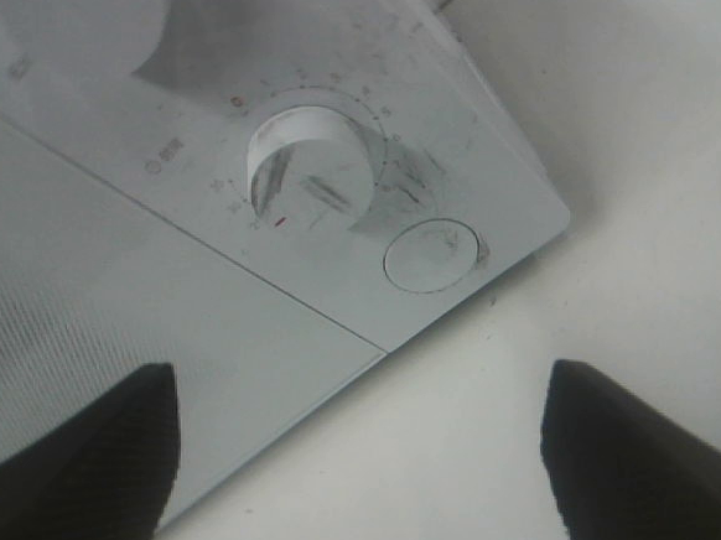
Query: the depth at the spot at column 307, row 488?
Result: 28.1 cm
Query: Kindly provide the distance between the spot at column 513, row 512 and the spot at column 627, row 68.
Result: 19.3 cm
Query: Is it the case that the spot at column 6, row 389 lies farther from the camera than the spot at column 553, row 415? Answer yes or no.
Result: Yes
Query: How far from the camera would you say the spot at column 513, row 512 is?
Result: 20.9 cm
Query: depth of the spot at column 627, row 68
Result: 27.4 cm
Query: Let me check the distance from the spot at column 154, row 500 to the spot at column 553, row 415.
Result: 7.3 cm
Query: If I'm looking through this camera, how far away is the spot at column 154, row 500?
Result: 10.9 cm
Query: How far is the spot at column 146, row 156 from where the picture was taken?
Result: 18.0 cm
